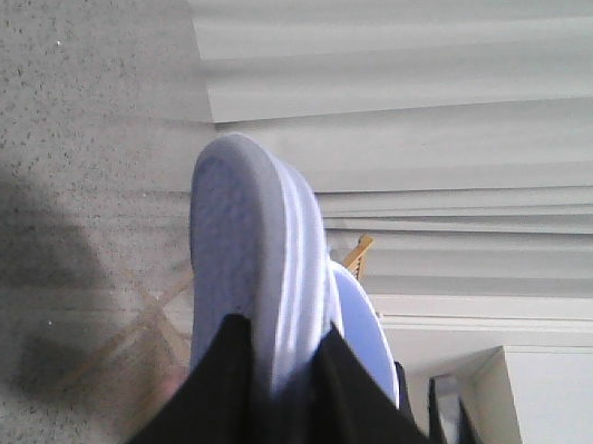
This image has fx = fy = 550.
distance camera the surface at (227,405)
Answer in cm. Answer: 8.0 centimetres
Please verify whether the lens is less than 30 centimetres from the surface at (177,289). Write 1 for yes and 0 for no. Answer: 0
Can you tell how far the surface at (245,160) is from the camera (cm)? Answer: 12.7 centimetres
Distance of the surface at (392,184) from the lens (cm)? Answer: 100.0 centimetres
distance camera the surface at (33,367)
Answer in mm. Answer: 302 millimetres
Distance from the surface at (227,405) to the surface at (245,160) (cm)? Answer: 6.2 centimetres
